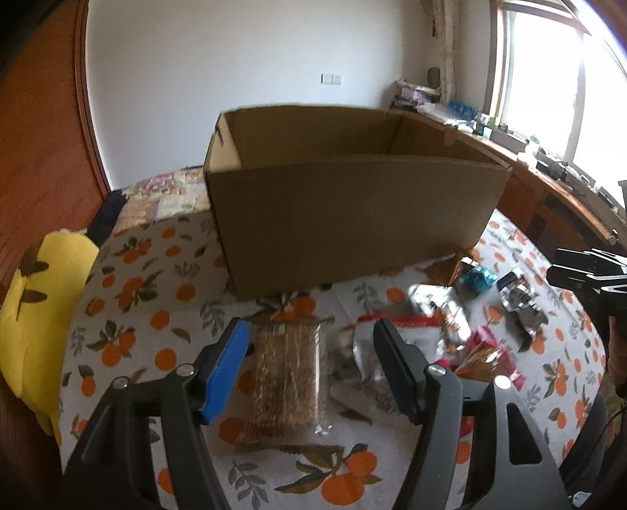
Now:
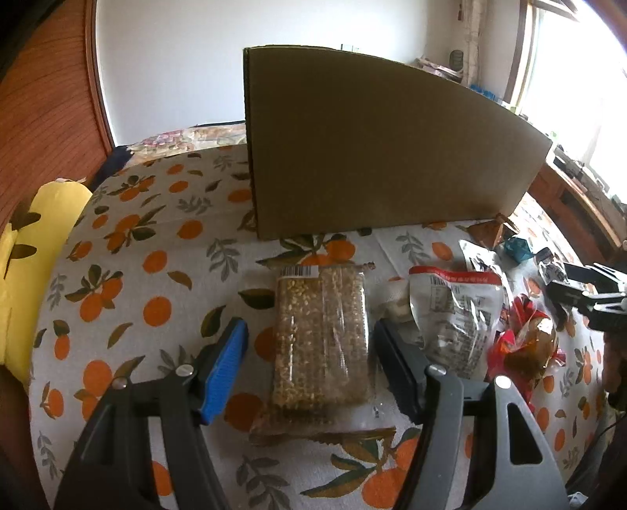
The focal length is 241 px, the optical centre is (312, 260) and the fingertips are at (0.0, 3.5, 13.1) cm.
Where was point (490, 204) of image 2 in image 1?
[449, 241]
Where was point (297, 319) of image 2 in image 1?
[267, 364]
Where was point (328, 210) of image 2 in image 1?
[293, 273]
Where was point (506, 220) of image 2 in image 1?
[467, 254]
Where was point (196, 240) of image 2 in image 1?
[191, 302]
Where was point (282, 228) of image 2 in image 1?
[256, 290]
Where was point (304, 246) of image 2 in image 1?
[274, 304]
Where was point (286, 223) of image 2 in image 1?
[259, 286]
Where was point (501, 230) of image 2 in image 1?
[458, 267]
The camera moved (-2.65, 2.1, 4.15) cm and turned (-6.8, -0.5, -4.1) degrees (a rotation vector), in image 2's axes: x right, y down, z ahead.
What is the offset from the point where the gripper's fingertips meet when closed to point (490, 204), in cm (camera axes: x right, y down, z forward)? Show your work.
Match in image 1: (449, 241)
Lens distortion: too large to triangulate
Estimated depth ~ 19.2 cm
Right of the camera ~ 18.2 cm
Down from the camera ~ -5.8 cm
From the fingertips = (right, down, depth) - fingertips = (18.2, -5.8, 19.2) - (0.0, 3.5, 13.1) = (18.2, -9.3, 6.1) cm
Between the fingers? no
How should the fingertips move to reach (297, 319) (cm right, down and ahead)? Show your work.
Match in image 1: (267, 364)
Lens distortion: too large to triangulate
Estimated depth ~ 10.5 cm
Right of the camera = (x - centre x) * depth / focal length = (297 - 312) * 10.5 / 241 = -0.7 cm
Down from the camera = (y - centre y) * depth / focal length = (319 - 260) * 10.5 / 241 = 2.6 cm
From the fingertips = (right, down, depth) - fingertips = (-0.7, 2.6, 10.5) - (0.0, 3.5, 13.1) = (-0.7, -0.9, -2.6) cm
Between the fingers? maybe
